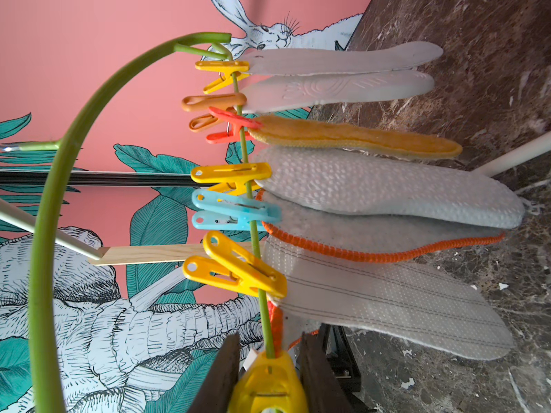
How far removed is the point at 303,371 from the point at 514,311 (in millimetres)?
277

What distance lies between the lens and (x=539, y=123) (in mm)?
221

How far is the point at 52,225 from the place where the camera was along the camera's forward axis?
108 mm

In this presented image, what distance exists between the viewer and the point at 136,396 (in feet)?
2.053

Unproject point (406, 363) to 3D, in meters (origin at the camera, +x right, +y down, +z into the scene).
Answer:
(0.196, 0.219, 0.349)

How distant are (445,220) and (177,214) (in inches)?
32.72

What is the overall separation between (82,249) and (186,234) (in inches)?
20.83

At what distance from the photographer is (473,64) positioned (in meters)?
0.270

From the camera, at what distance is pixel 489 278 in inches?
10.00

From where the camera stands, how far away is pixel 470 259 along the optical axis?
0.271 m

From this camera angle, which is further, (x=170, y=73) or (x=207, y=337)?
(x=207, y=337)

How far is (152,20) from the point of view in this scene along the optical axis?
0.431 metres

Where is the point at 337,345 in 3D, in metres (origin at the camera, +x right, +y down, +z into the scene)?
(0.078, 0.164, 0.292)

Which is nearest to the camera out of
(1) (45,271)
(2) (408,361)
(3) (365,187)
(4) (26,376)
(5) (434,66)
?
(1) (45,271)

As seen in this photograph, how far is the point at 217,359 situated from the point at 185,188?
89.1cm

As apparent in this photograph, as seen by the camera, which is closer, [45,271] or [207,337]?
[45,271]

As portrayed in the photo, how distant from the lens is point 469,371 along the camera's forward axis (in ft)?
0.888

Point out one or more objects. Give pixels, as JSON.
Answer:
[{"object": "yellow clip", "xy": [269, 382]}, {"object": "lime-green hanger", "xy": [47, 233]}]
